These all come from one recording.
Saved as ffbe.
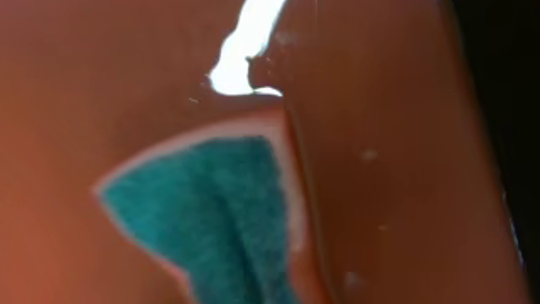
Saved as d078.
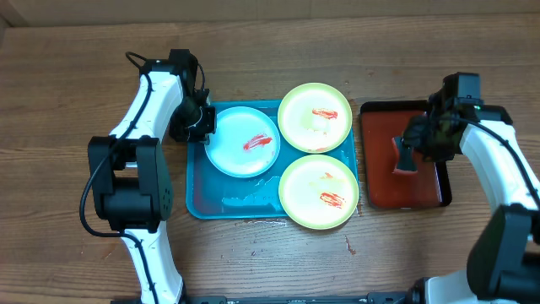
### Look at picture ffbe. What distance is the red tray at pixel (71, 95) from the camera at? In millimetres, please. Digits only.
159

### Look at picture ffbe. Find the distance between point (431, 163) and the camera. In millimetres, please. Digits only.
158

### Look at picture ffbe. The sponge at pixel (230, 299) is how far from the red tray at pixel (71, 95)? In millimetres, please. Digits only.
76

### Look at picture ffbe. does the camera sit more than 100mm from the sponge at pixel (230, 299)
Yep

